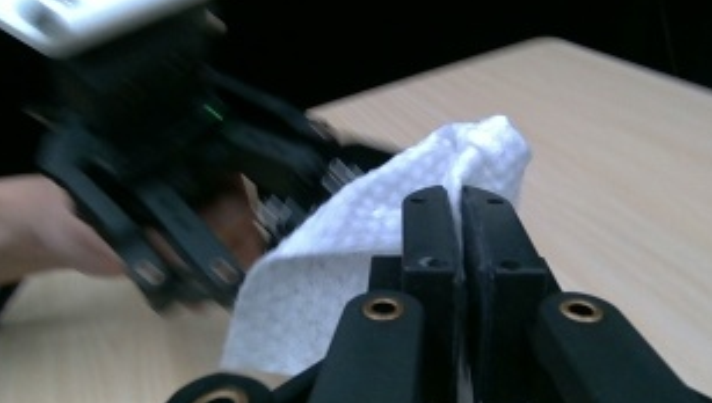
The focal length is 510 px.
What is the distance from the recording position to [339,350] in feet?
0.201

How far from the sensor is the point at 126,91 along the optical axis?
0.165m

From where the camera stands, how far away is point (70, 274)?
36.7 centimetres

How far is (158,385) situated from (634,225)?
0.302 metres

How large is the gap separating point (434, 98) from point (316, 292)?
42.7 centimetres

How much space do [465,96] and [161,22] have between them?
39.4 centimetres

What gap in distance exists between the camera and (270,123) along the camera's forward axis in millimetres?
206

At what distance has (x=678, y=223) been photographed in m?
0.313

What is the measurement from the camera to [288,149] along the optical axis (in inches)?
7.64

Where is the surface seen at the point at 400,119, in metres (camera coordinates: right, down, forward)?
(0.044, -0.080, 0.486)

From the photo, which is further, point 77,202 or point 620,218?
point 620,218

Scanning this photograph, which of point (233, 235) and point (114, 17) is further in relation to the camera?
point (233, 235)

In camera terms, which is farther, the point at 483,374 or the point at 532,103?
the point at 532,103

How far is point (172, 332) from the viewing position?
0.308m

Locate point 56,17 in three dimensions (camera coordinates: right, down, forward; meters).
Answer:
(-0.078, -0.049, 0.138)

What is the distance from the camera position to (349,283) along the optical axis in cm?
11.0

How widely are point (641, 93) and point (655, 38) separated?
109.9cm

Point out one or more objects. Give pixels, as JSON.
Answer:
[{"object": "wipe", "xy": [374, 248]}]
